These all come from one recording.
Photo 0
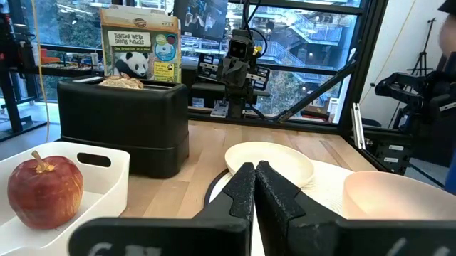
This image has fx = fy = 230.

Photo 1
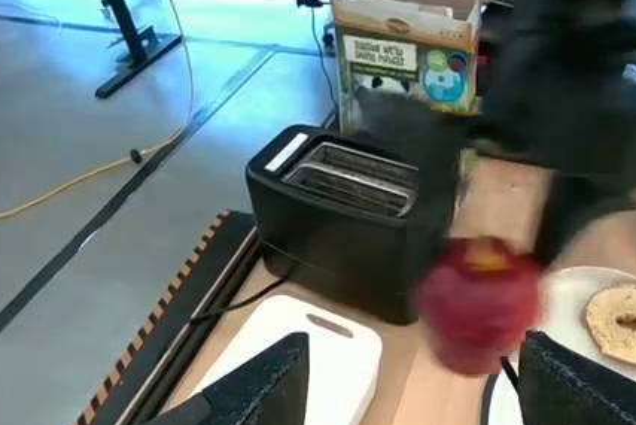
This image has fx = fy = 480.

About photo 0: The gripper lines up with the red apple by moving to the left.
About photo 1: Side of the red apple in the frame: right.
